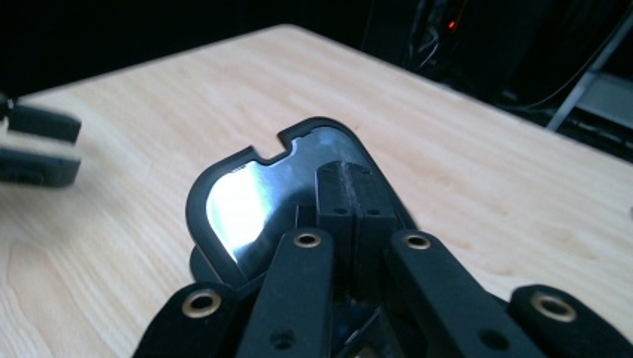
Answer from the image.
Point (67, 196) appears at a camera distance of 25 cm.
The picture puts point (51, 61) at a depth of 82 cm.
Comparing point (424, 102) with point (426, 242), the object at greater depth is point (424, 102).
How much farther point (341, 36) is than point (167, 134) from the camera: 107 cm.
